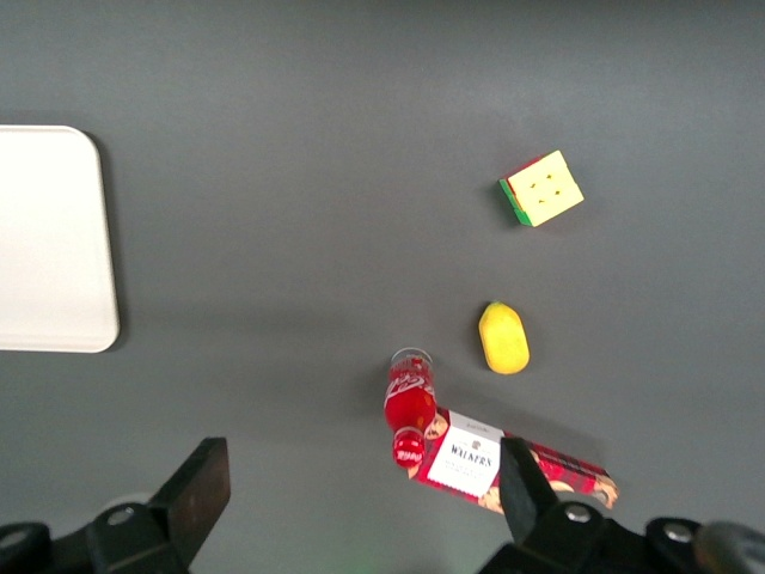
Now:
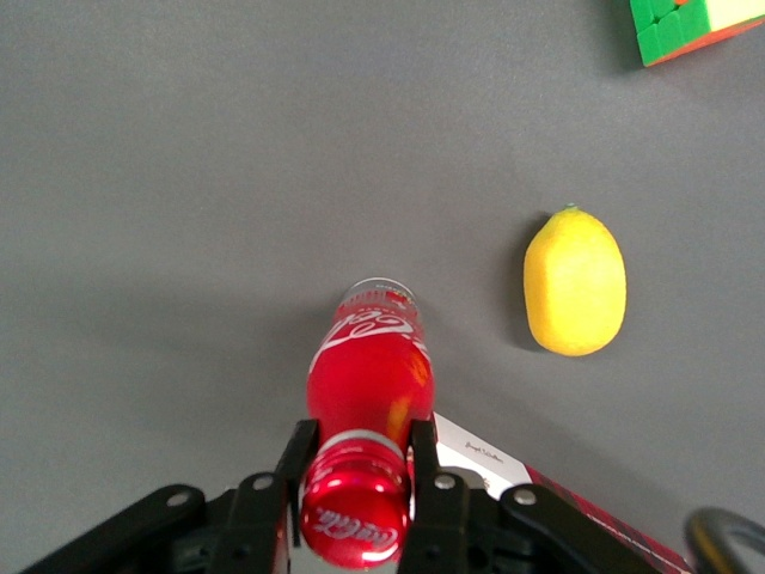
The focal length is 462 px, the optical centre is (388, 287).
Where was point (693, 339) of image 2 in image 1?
[582, 350]
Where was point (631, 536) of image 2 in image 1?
[568, 461]
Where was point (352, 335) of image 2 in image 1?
[398, 390]
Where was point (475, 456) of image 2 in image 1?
[472, 430]
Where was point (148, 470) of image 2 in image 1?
[306, 462]
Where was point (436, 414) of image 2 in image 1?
[450, 411]
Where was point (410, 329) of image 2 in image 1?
[423, 381]
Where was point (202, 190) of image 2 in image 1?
[312, 320]
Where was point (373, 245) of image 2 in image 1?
[401, 332]
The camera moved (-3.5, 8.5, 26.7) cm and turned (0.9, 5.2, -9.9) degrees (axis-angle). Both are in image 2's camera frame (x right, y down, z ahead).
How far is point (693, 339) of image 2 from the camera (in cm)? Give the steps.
Same point in image 1: (582, 350)
Lens distortion: small
With the camera's turn undone = (582, 350) rotated by (-0.9, -5.2, 9.9) degrees = (521, 383)
Disparity in x = 521 − 693 = -172 px
Pixels from centre = 521 − 388 = 133 px
Depth = (focal length × move right − pixels from centre × move ahead) / disparity = (462 × (-3.5) − 133 × 26.7) / (-172) = (-1617 − 3551.1) / (-172) = -5168.1 / (-172) = 30.0 cm
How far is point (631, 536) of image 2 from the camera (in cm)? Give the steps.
Same point in image 1: (568, 461)
Lens distortion: small
With the camera's turn undone = (568, 461) rotated by (-0.9, -5.2, 9.9) degrees = (490, 489)
Disparity in x = 490 − 631 = -141 px
Pixels from centre = 490 − 388 = 102 px
Depth = (focal length × move right − pixels from centre × move ahead) / disparity = (462 × (-3.5) − 102 × 26.7) / (-141) = (-1617 − 2723.4) / (-141) = -4340.4 / (-141) = 30.8 cm
